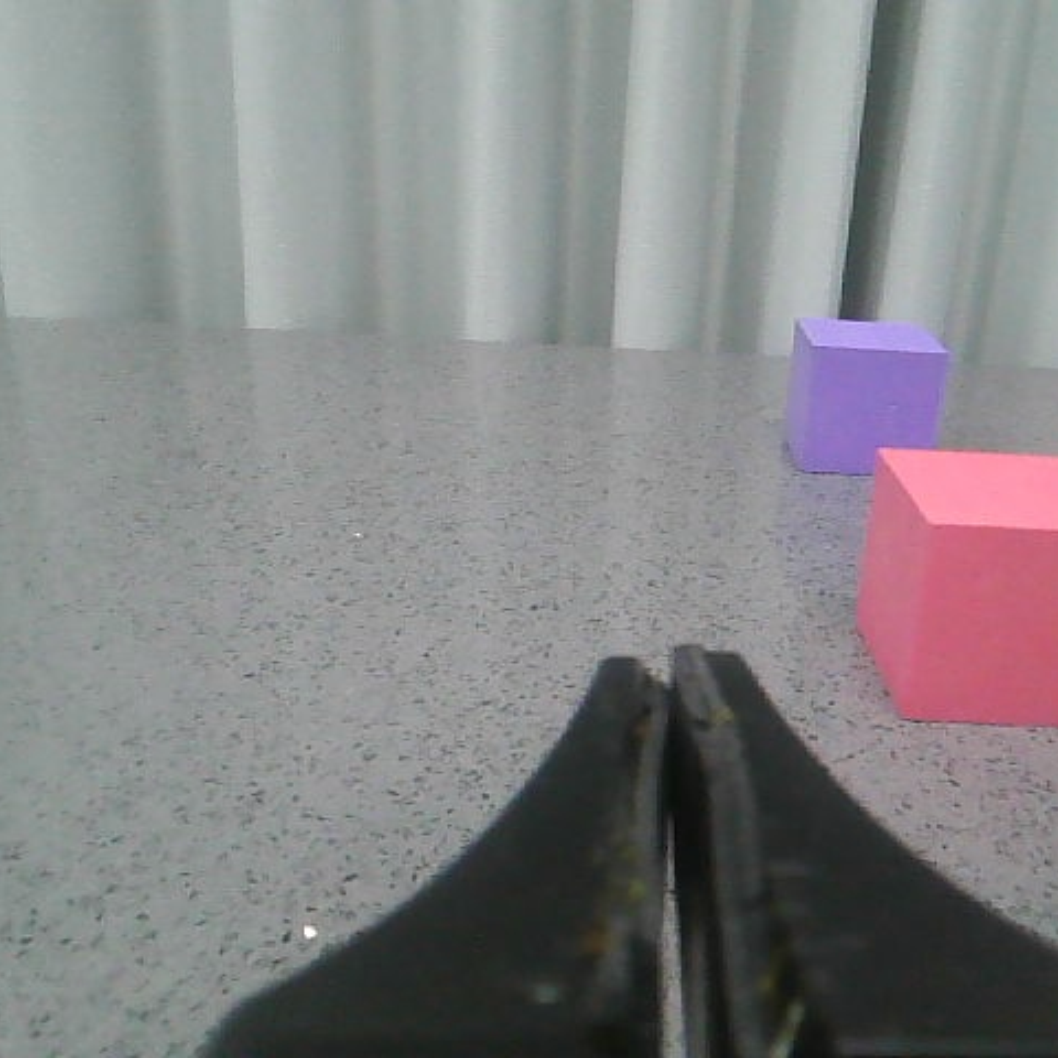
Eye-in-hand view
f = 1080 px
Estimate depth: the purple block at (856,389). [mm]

483 millimeters

